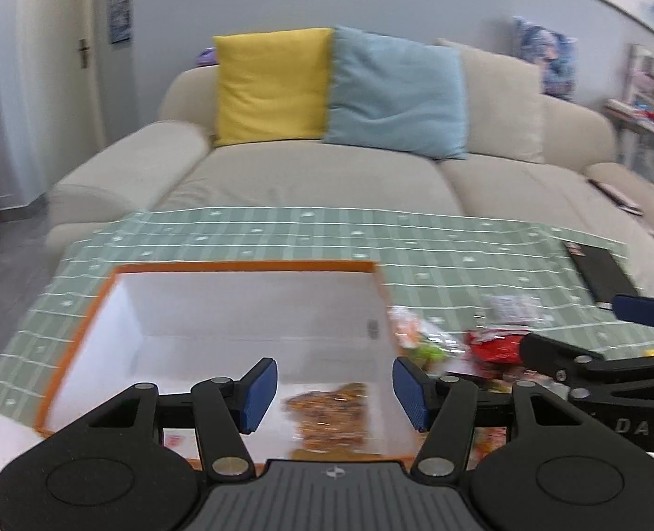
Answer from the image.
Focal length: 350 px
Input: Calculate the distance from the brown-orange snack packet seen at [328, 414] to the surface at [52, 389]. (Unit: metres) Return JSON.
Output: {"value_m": 0.267}
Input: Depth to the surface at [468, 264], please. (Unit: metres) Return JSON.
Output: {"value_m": 0.570}
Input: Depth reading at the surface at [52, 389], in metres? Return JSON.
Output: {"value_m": 0.210}
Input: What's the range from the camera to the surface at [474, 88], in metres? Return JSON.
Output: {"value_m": 1.001}
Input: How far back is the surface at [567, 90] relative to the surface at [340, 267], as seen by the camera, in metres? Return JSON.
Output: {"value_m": 0.771}
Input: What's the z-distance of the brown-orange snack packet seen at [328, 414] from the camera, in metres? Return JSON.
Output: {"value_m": 0.332}
